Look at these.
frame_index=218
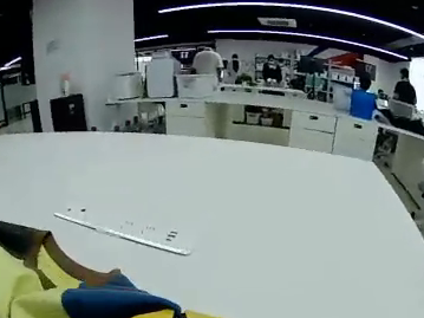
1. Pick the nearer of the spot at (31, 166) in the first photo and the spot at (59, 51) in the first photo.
The spot at (31, 166) in the first photo.
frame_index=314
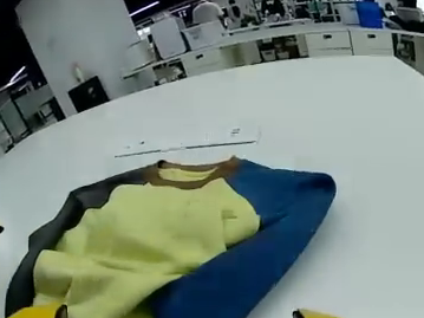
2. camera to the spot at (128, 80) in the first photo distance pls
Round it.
About 233 cm.
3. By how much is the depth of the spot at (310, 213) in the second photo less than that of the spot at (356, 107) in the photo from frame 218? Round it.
180 cm.
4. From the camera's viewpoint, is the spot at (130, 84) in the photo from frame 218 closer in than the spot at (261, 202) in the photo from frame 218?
No.
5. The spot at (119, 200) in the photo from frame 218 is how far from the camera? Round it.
About 48 cm.
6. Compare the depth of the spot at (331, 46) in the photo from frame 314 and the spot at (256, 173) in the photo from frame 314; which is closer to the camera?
The spot at (256, 173) in the photo from frame 314.
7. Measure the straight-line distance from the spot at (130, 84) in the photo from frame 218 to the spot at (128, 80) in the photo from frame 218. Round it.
About 4 cm.
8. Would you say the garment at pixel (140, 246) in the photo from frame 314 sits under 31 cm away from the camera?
Yes.
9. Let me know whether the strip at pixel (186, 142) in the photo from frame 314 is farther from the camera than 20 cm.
Yes.
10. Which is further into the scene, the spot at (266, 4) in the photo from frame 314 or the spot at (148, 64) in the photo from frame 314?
The spot at (266, 4) in the photo from frame 314.
